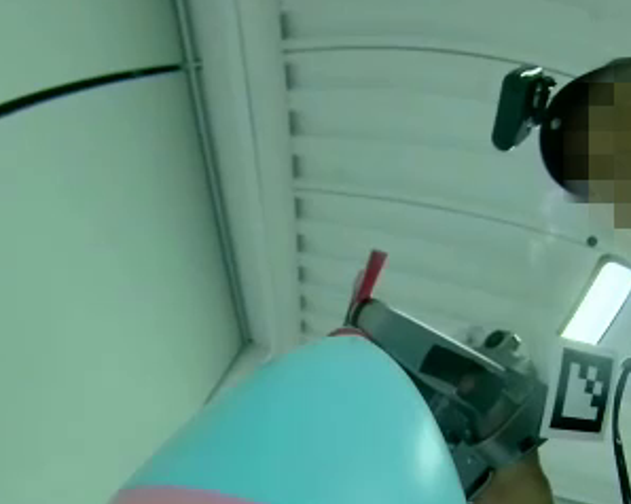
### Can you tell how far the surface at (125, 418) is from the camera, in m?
1.194 m

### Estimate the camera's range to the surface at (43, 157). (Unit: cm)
84.0 cm

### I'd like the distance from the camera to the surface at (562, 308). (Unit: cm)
169.5 cm

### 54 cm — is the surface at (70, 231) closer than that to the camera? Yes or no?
no

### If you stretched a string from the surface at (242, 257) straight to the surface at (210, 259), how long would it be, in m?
0.225 m

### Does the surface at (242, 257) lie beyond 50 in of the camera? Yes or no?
yes

